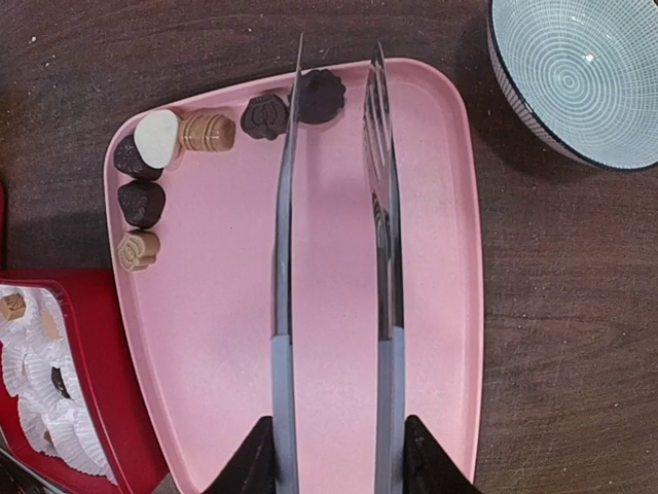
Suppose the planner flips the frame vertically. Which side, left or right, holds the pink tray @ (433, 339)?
right
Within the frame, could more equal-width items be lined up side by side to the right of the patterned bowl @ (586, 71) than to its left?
no
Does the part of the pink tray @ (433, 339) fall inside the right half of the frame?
yes
